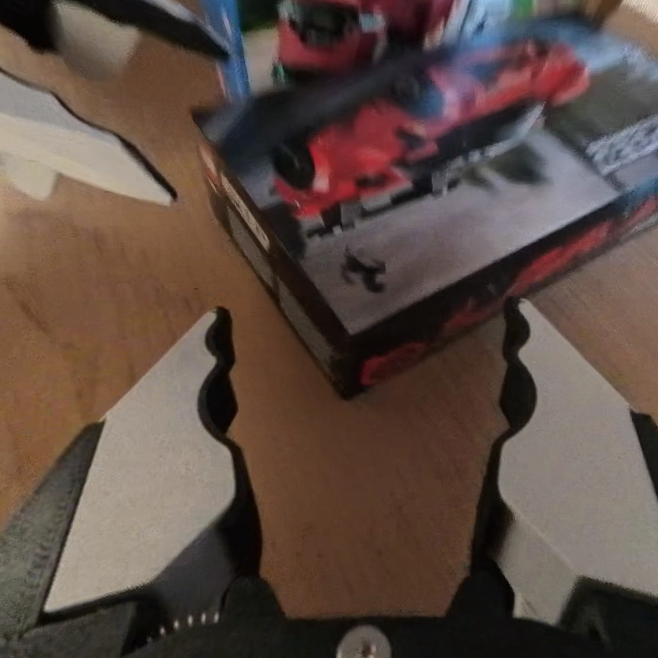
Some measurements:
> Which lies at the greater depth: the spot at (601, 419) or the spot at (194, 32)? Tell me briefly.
The spot at (194, 32), I'd say.
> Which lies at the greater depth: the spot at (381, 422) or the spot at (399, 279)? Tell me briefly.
The spot at (381, 422), I'd say.
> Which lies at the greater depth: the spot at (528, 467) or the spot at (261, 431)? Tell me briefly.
The spot at (261, 431), I'd say.
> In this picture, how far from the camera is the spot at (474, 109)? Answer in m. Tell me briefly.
Maybe 0.220 m.
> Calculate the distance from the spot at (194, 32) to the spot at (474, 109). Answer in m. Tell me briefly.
0.137 m or so.
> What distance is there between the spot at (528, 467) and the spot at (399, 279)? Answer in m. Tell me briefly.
Approximately 0.101 m.
